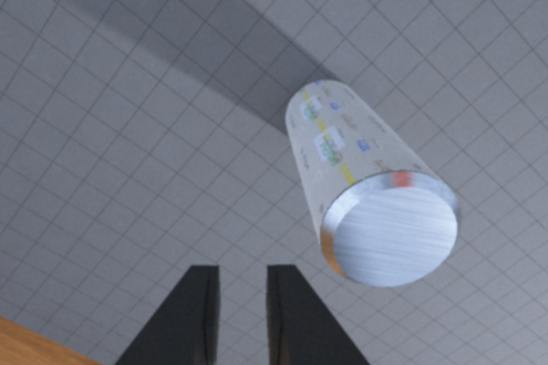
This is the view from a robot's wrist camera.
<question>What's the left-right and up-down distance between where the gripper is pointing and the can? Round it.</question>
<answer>Right: 4 cm, up: 1 cm</answer>
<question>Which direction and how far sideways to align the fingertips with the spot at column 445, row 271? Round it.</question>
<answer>Right: 17 cm</answer>
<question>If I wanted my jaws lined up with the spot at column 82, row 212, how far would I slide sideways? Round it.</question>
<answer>Left: 13 cm</answer>
